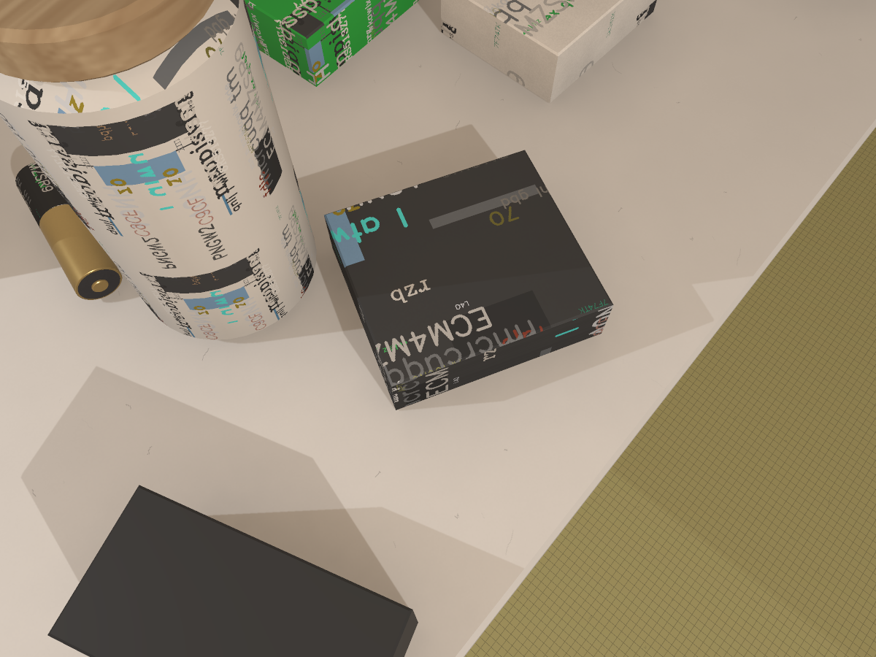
The box seen at (218, 596) appears at a camera distance of 20.3 cm.
From the camera's viewpoint, the closer of the surface at (847, 390) and the surface at (228, 144) is the surface at (228, 144).
The surface at (688, 576) is farther from the camera than the battery seen at (68, 236) by 60.2 cm.
The battery seen at (68, 236) and the surface at (260, 185) sit about 11.2 cm from each other.
